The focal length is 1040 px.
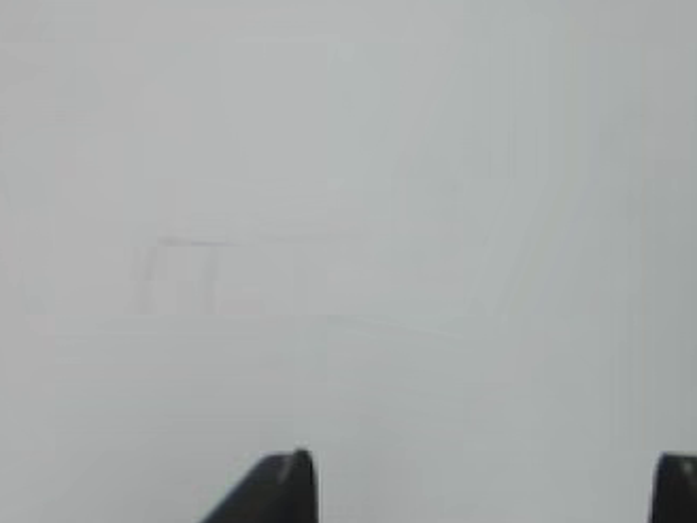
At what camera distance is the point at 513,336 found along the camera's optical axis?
0.438m

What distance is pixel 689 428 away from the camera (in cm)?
40.9

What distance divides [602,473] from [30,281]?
244 millimetres

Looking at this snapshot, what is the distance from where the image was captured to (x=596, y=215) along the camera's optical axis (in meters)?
0.487

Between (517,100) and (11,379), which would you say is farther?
(517,100)

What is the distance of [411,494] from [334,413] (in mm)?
46

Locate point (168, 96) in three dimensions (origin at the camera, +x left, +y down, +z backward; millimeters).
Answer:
(88, -82, -530)

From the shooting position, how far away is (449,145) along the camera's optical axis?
51.6 centimetres

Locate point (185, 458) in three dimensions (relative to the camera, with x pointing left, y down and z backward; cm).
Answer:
(5.9, 7.3, -39.7)

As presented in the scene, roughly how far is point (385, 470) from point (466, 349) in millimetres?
67

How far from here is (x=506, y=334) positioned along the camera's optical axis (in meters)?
0.439

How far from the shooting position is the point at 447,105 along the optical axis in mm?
537

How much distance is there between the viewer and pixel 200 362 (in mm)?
426

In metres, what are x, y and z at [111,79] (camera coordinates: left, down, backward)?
(0.116, -0.090, -0.536)

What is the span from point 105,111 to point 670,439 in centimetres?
30.5

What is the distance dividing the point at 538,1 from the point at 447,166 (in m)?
0.159

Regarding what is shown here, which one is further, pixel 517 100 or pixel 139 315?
pixel 517 100

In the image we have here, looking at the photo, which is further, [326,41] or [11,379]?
[326,41]

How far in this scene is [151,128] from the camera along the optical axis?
51.4 cm

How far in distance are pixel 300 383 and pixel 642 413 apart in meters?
0.139

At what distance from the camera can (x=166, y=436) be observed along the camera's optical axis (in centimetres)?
40.3
